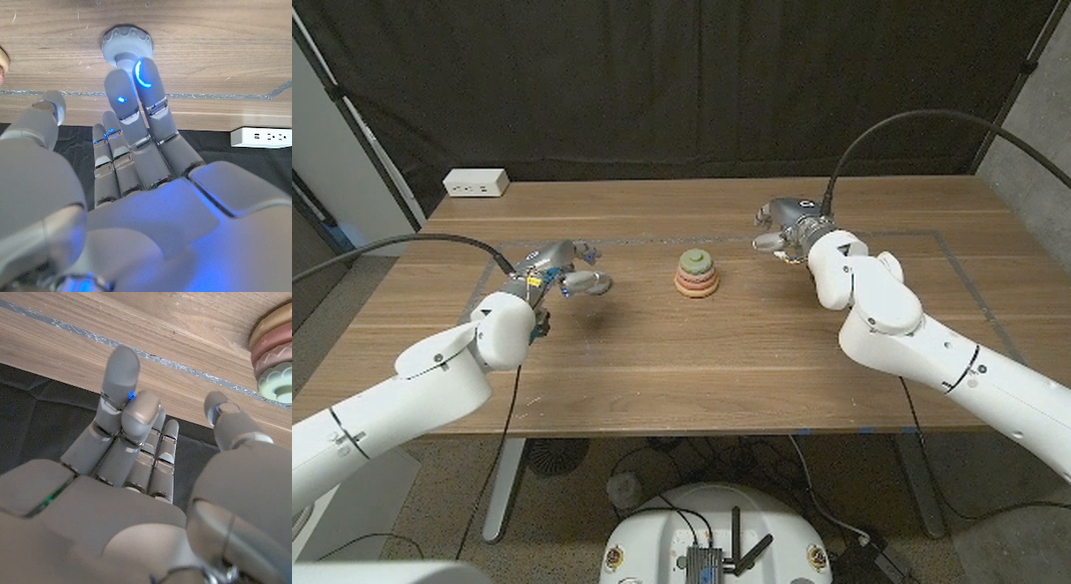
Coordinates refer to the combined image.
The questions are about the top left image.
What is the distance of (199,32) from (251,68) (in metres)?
0.109

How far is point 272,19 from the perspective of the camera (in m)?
0.185

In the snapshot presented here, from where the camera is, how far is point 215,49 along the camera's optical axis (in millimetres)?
225

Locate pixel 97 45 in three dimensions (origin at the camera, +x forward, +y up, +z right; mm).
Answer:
(216, 111, -59)

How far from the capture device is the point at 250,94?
0.343 meters

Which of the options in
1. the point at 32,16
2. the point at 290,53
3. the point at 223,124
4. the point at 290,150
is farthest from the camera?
the point at 290,150

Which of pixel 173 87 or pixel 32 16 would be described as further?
pixel 173 87

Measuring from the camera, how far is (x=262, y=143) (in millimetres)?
555

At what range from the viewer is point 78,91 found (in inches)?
13.30

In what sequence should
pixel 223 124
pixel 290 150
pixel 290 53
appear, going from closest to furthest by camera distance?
pixel 290 53 < pixel 223 124 < pixel 290 150

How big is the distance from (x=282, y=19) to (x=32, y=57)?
28.8 cm

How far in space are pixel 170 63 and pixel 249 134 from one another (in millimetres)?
395

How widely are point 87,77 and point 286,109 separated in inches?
15.92

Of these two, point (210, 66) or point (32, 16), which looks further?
point (210, 66)

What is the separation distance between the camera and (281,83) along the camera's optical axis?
303 mm

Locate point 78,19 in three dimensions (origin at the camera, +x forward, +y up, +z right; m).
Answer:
(0.179, 0.117, -0.068)

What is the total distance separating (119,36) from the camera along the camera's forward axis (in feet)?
0.615

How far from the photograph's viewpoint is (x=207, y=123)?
1.749 feet

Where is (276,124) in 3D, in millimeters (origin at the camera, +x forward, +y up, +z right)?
(524, 52, 343)

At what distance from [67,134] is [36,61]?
37.7 cm

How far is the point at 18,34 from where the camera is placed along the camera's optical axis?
0.646 ft

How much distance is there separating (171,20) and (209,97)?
20.2 cm
